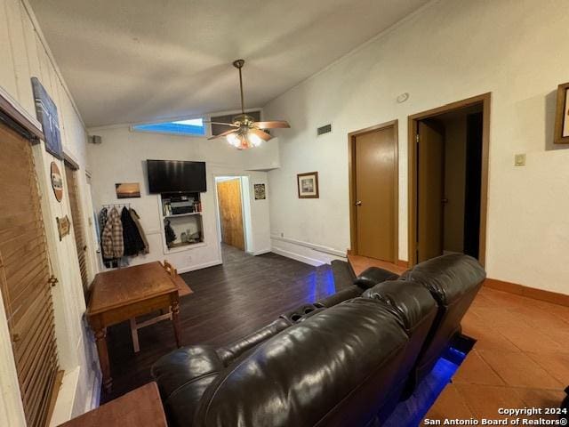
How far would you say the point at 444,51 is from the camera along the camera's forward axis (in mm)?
2418

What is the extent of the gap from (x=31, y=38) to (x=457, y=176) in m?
4.57

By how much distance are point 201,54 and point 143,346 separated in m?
3.00

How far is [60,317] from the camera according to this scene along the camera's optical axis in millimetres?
1332

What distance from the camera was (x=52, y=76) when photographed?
175 cm

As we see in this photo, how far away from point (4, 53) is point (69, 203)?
1.26 metres

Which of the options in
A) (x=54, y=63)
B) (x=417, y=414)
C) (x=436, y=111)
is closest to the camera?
(x=417, y=414)

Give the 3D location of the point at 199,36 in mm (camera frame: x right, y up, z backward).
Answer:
(-744, 1553, -2064)

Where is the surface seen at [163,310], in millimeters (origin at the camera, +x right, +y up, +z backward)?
(-1565, -1255, -3039)

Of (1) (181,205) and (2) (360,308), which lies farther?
(1) (181,205)

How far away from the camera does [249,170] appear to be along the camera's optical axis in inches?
211

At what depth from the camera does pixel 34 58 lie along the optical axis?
132 centimetres

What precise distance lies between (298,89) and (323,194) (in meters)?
1.97

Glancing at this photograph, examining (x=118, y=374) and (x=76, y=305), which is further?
(x=118, y=374)

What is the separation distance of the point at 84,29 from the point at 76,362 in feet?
7.05

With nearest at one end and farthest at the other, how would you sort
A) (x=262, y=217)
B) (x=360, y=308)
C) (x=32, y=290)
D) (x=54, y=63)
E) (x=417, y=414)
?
1. (x=360, y=308)
2. (x=32, y=290)
3. (x=417, y=414)
4. (x=54, y=63)
5. (x=262, y=217)

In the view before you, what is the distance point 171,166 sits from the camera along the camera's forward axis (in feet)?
14.3

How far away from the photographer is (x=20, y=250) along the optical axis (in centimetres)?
100

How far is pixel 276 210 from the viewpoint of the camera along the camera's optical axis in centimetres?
548

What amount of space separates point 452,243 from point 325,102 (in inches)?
117

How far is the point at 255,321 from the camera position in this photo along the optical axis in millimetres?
2742

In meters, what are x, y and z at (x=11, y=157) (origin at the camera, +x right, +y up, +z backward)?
(-1.19, 0.25, -1.02)

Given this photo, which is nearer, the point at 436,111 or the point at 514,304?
the point at 514,304
